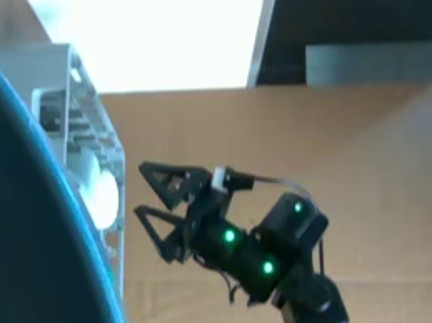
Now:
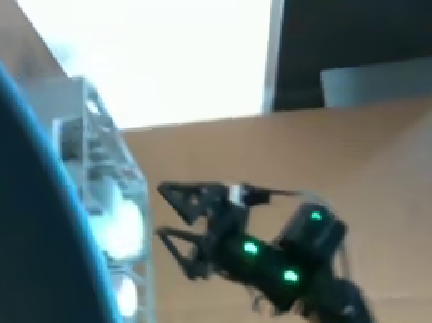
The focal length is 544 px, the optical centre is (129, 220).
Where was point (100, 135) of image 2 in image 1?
[82, 105]
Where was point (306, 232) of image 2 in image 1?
[286, 223]
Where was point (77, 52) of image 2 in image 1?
[62, 10]
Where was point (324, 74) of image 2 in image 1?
[309, 49]
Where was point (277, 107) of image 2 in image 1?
[261, 81]
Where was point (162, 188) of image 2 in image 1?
[143, 168]
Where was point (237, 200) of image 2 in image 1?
[219, 185]
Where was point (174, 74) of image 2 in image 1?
[160, 41]
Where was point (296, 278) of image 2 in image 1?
[273, 271]
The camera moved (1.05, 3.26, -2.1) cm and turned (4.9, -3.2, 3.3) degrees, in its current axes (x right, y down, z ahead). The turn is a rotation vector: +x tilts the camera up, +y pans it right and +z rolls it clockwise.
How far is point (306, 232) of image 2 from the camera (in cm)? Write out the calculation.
In image 1: (286, 223)
Lens distortion: small
Without the rotation = (286, 223) rotated by (-4.9, 3.2, -3.3) degrees = (321, 260)
Parallax in y = 260 - 232 = 28 px
Pixels from centre = 260 - 220 = 40 px
Depth = (focal length × move down - pixels from centre × move ahead) / parallax = (544 × 3.26 - 40 × (-2.1)) / 28 = (1773.44 - (-84)) / 28 = 1857.44 / 28 = 66.3 cm
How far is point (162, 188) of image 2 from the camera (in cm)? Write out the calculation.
In image 1: (143, 168)
Lens distortion: small
Without the rotation = (143, 168) rotated by (-4.9, 3.2, -3.3) degrees = (172, 213)
Parallax in y = 213 - 188 = 25 px
Pixels from centre = 213 - 220 = -7 px
Depth = (focal length × move down - pixels from centre × move ahead) / parallax = (544 × 3.26 - (-7) × (-2.1)) / 25 = (1773.44 - 14.7) / 25 = 1758.74 / 25 = 70.3 cm
